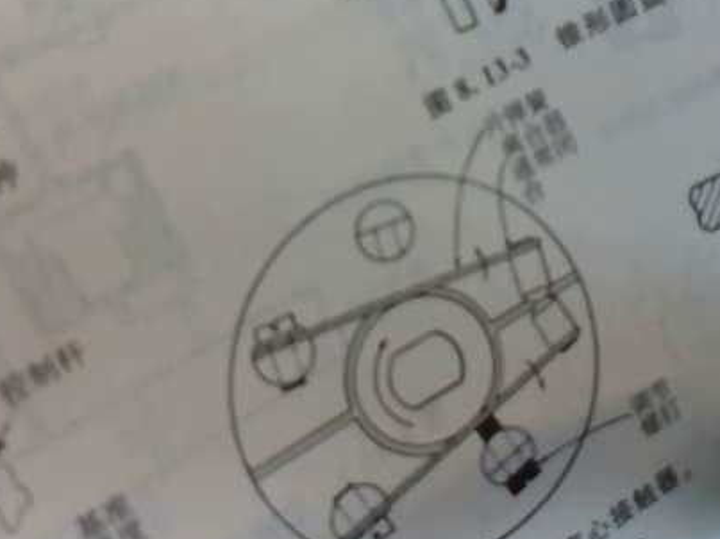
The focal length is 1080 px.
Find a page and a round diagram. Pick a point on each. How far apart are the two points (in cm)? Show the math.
Page: at (392, 127), depth ≈ 10.9 cm
Round diagram: at (411, 381), depth ≈ 10.9 cm
Offset in the image plane ≈ 2.6 cm
Depth offset = 10.9 - 10.9 = 0.0 cm
Distance = √(offset in the image plane² + depth offset²) = √(2.6² + 0.0²) = 2.6 cm
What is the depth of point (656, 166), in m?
0.12
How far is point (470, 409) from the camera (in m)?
0.11
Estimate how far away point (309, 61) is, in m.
0.11
